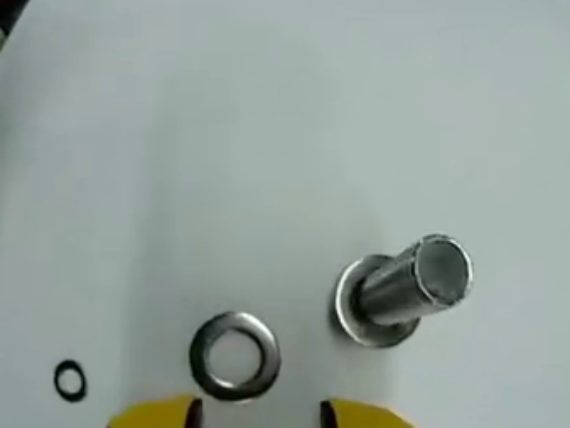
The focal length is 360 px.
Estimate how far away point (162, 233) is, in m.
0.154
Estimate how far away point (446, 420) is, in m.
0.122
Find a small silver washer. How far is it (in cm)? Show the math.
Position in the image: (230, 322)
Endpoints: (189, 356), (279, 356)
Size in the image = 279 - 189 = 90 px
Real size ≈ 3.5 cm
Distance from the camera = focal length * real size / size in the image = 360 * 3.5 / 90 = 14.0 cm
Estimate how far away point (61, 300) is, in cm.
14.8
